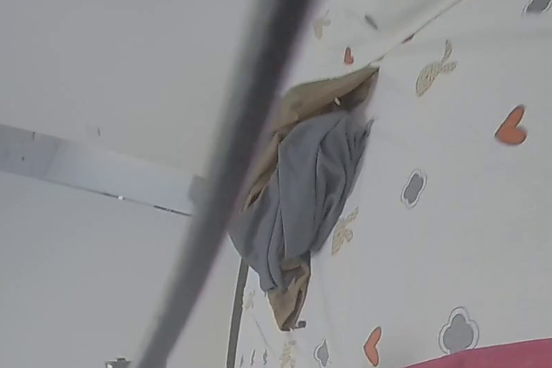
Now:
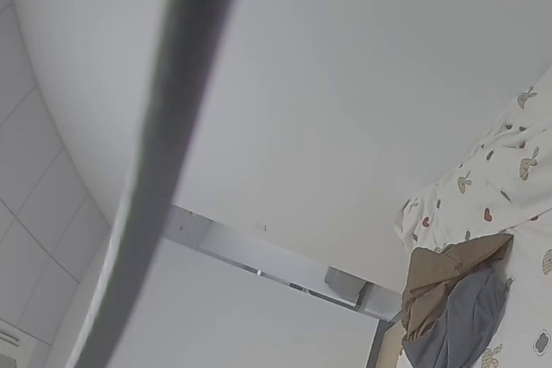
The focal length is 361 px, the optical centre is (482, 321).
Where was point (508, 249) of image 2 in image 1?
[371, 86]
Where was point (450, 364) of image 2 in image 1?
[289, 248]
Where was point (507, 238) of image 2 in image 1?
[370, 73]
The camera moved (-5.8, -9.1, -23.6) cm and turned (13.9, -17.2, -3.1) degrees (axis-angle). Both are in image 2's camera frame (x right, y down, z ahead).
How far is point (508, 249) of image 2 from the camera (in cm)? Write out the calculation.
Same point in image 1: (371, 86)
Lens distortion: too large to triangulate
Depth ≈ 92.2 cm
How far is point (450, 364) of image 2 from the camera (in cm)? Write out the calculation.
Same point in image 1: (289, 248)
Lens distortion: too large to triangulate
Depth ≈ 84.8 cm
